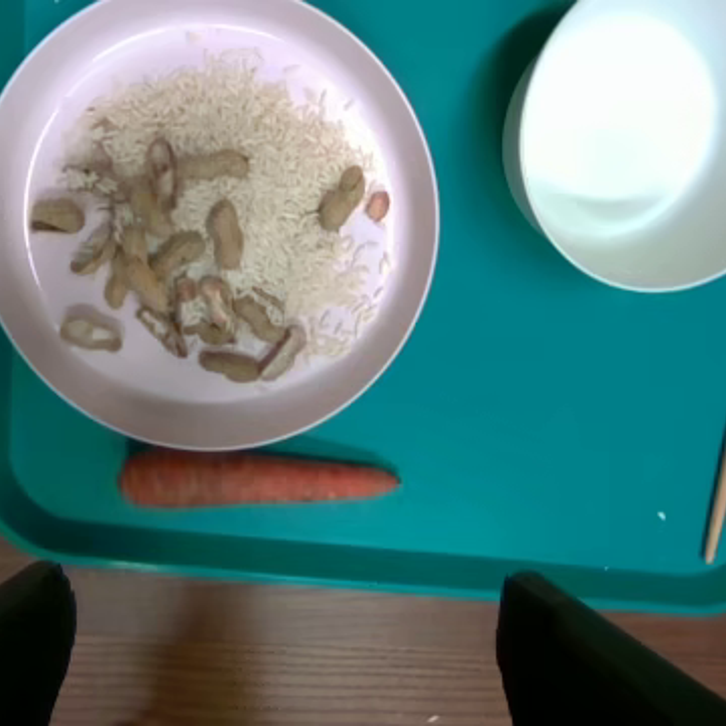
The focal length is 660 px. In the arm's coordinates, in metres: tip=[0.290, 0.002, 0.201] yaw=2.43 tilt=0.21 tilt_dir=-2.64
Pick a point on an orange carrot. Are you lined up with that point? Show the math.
Orange carrot: at (172, 480)
Where the gripper would land: (252, 327)
Error right in the picture ≈ -0.035 m
Error up in the picture ≈ -0.065 m
Picture right, in the arm's axes = (cos(yaw), sin(yaw)) = (cos(2.43), sin(2.43)) = (-0.757, 0.653)
Picture up, in the arm's axes = (-sin(yaw), cos(yaw)) = (-0.653, -0.757)
Move = error right * picture right + error up * picture up = -0.035 * (-0.757, 0.653) + (-0.065) * (-0.653, -0.757) = (0.069, 0.026) m
Target = tip + move = (0.290, 0.002) + (0.069, 0.026) = (0.359, 0.028) m
Length of the move = sqrt(0.069^2 + 0.026^2) = 0.074 m
Lined up (within 0.02 m)? 0.074 >= 0.02, so no
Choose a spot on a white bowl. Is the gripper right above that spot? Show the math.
White bowl: at (670, 113)
Where the gripper would land: (252, 327)
Error right in the picture ≈ 0.179 m
Error up in the picture ≈ 0.091 m
Picture right, in the arm's axes = (cos(yaw), sin(yaw)) = (cos(2.43), sin(2.43)) = (-0.757, 0.653)
Picture up, in the arm's axes = (-sin(yaw), cos(yaw)) = (-0.653, -0.757)
Move = error right * picture right + error up * picture up = 0.179 * (-0.757, 0.653) + 0.091 * (-0.653, -0.757) = (-0.195, 0.048) m
Target = tip + move = (0.290, 0.002) + (-0.195, 0.048) = (0.095, 0.050) m
Length of the move = sqrt((-0.195)^2 + 0.048^2) = 0.201 m
Lined up (within 0.02 m)? 0.201 >= 0.02, so no
